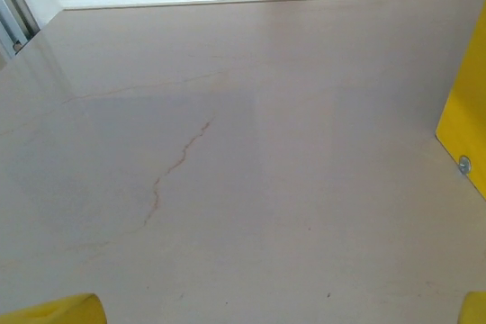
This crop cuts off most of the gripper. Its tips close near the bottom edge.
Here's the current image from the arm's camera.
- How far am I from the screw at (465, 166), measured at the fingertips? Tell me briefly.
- Around 168 millimetres, I'd say.
